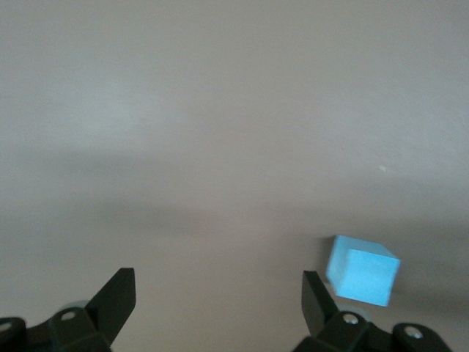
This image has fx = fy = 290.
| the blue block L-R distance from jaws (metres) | 0.154 right |
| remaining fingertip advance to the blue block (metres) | 0.156 |
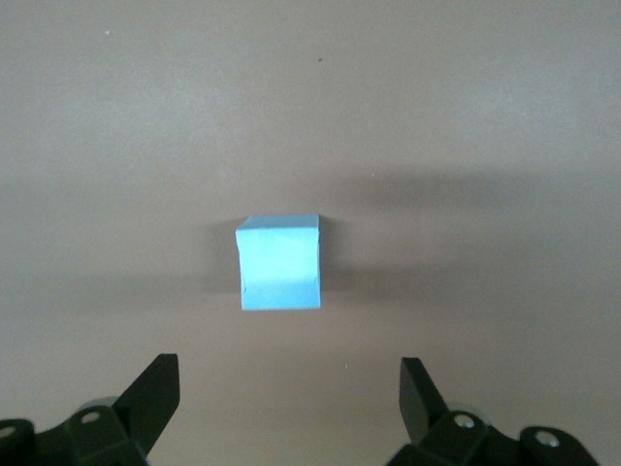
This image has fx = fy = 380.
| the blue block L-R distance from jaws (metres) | 0.016 left |
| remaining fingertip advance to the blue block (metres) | 0.107 |
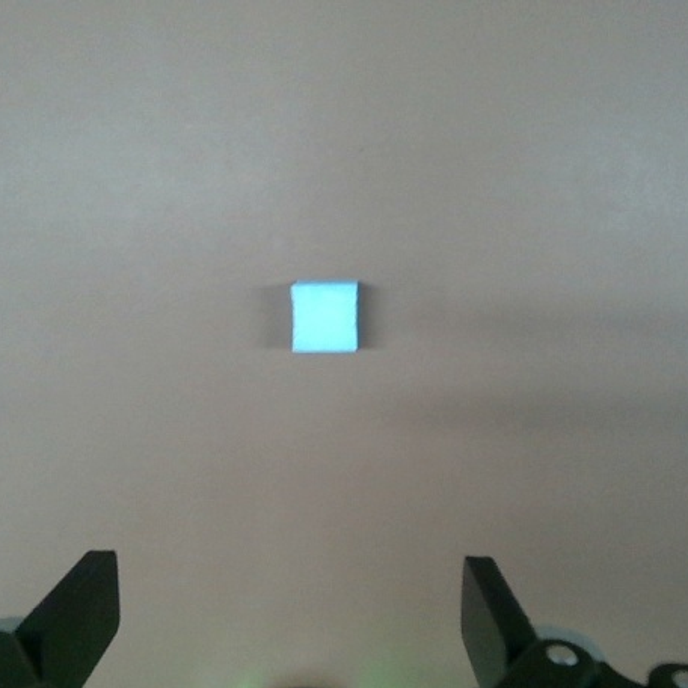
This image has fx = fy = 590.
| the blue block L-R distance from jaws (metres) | 0.007 right |
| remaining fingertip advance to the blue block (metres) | 0.381 |
